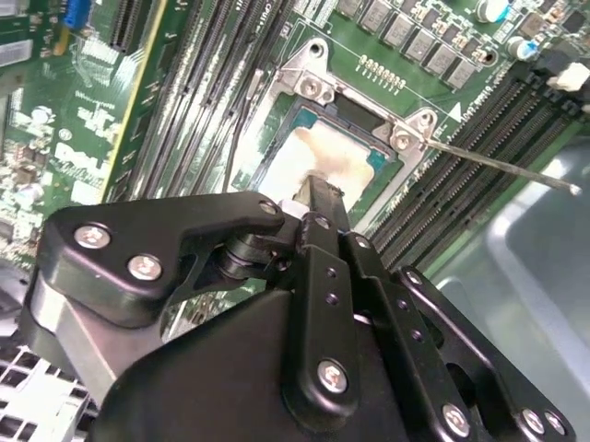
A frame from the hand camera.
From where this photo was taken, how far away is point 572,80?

13.3 cm

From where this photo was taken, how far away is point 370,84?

15.3 cm

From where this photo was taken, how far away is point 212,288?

10.5 cm

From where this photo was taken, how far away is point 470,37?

14.2 cm

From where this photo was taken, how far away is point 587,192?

15.1 cm

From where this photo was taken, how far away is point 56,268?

6.3 cm

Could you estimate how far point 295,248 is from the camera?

11.0 cm

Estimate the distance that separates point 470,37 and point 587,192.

8.2 cm

